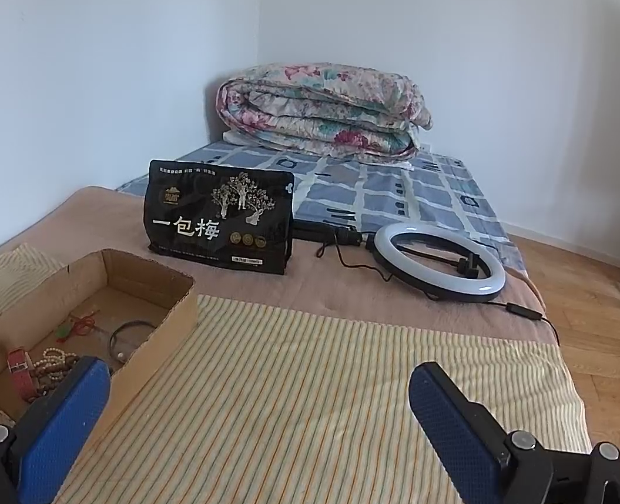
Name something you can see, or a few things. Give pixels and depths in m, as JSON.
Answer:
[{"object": "shallow cardboard box", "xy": [160, 346], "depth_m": 0.338}]

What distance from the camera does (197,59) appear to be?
1055mm

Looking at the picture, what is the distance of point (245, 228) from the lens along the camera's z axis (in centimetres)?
52.8

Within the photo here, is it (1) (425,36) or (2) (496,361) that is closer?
(2) (496,361)

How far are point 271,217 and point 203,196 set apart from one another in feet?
0.37

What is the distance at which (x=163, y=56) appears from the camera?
877mm

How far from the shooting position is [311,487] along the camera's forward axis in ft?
0.86

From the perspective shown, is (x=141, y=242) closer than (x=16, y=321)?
No

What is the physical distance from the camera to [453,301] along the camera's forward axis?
53.5 cm

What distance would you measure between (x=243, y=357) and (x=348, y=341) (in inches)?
5.07

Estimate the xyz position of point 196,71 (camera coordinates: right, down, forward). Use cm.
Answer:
(-36.5, -61.6, 107.5)

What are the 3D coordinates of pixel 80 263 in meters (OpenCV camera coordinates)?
(-0.296, 0.015, 0.402)

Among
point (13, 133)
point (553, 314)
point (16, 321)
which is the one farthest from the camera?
point (553, 314)

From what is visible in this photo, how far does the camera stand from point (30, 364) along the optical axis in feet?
0.87

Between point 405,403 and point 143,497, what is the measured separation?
0.895 ft

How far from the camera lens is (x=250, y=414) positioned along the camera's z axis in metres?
0.32

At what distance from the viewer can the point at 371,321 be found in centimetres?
47.8

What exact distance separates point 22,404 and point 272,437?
0.855 feet
